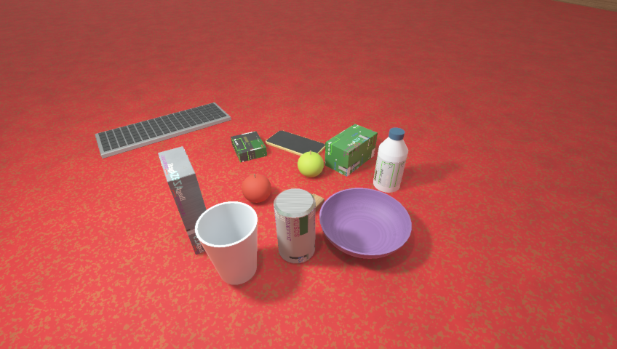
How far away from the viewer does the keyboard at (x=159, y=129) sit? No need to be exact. 86cm
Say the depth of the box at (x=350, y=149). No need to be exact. 68cm
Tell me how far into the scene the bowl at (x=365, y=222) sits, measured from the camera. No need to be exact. 59cm
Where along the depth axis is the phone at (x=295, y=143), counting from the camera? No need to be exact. 81cm
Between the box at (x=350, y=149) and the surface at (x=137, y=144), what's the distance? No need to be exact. 57cm
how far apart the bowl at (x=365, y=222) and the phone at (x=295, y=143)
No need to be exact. 32cm
